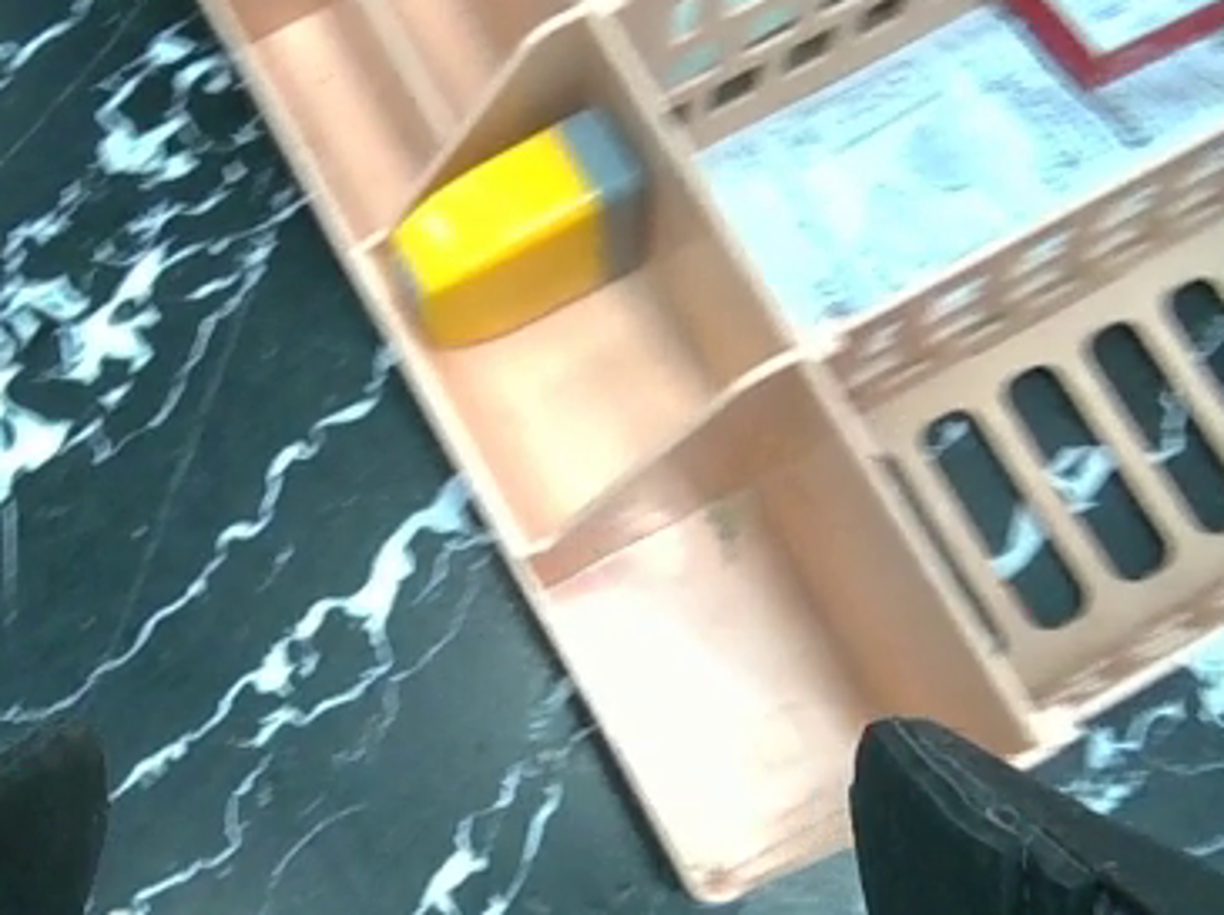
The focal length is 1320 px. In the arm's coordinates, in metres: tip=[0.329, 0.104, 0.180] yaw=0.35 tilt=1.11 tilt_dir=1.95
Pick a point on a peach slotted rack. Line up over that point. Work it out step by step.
Peach slotted rack: pixel (746, 537)
Where the gripper would land: (539, 820)
Gap right in the picture ≈ 0.050 m
Gap up in the picture ≈ 0.067 m
Picture right, in the arm's axes = (cos(yaw), sin(yaw)) = (cos(0.35), sin(0.35)) = (0.939, 0.343)
Picture up, in the arm's axes = (-sin(yaw), cos(yaw)) = (-0.343, 0.939)
Move = gap right * picture right + gap up * picture up = 0.050 * (0.939, 0.343) + 0.067 * (-0.343, 0.939) = (0.024, 0.080) m
New position = tip + move = (0.329, 0.104) + (0.024, 0.080) = (0.353, 0.184) m
Distance to move = sqrt(0.024^2 + 0.080^2) = 0.084 m
Lined up already (within 0.02 m)? 0.084 >= 0.02, so no
